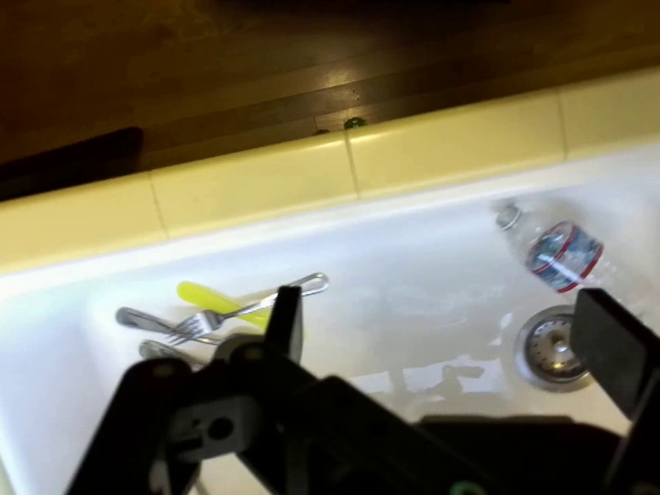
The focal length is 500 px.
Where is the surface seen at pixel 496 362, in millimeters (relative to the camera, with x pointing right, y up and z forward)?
(199, -138, 599)

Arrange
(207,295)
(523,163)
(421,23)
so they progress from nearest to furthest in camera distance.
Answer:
(523,163) → (207,295) → (421,23)

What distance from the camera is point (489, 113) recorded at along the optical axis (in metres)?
0.367

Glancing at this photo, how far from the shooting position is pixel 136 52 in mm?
1234

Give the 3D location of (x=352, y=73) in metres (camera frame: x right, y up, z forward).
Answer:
(0.055, 0.426, 1.234)

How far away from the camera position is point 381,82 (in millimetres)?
1236

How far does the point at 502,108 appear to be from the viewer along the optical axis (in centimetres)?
36.6

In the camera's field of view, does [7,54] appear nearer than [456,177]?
No

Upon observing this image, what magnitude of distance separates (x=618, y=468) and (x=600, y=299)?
0.081 m

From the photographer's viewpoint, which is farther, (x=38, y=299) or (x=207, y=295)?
(x=207, y=295)

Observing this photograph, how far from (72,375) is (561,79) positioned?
1.193 m

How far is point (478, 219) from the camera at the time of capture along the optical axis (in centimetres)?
55.8

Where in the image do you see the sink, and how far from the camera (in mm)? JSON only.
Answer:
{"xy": [405, 289], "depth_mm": 585}

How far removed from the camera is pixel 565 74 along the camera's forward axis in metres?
1.205

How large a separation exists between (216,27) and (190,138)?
27.2 cm

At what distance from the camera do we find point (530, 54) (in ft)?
3.941

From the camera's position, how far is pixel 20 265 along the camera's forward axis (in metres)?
0.409

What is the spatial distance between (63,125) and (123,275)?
891mm
